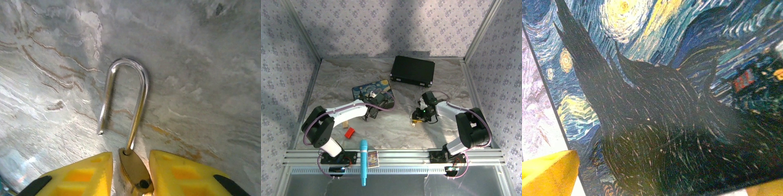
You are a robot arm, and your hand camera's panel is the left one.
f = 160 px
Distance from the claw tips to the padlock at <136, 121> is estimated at 0.9 in.
